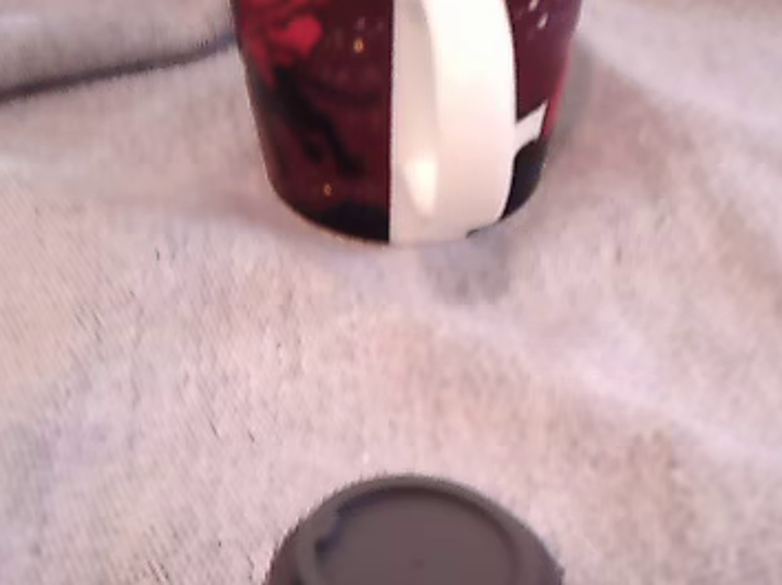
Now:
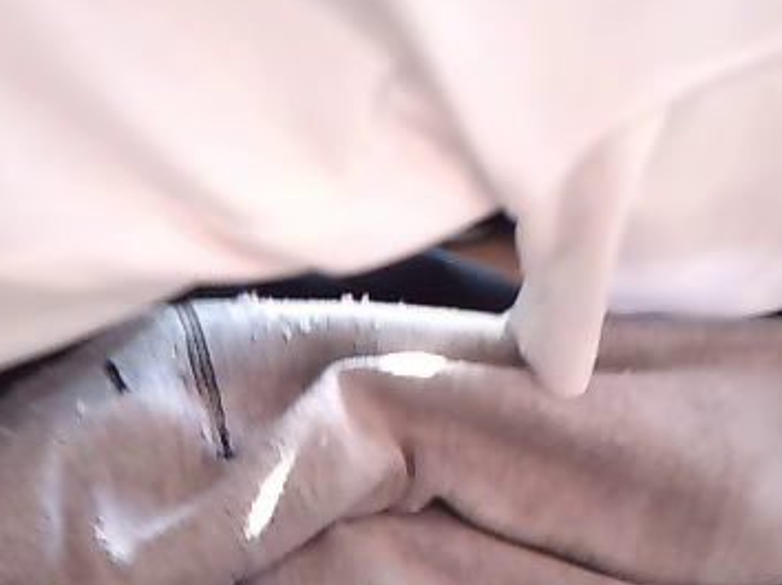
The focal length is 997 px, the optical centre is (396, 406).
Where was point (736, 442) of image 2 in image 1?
out of view
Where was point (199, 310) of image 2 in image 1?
out of view
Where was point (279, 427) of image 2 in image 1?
out of view
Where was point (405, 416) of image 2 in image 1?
out of view
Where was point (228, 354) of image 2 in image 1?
out of view
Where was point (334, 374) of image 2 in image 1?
out of view
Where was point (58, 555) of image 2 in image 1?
out of view
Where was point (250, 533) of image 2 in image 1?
out of view
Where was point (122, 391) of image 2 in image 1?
out of view
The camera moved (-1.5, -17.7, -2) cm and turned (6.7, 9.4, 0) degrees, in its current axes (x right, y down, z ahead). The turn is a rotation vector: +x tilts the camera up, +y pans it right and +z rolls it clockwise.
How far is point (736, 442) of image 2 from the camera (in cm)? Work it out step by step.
Match in image 1: out of view, so can't triangulate
Depth: about 38.3 cm
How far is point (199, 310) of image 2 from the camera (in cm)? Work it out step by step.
Match in image 1: out of view, so can't triangulate
Depth: about 37.3 cm
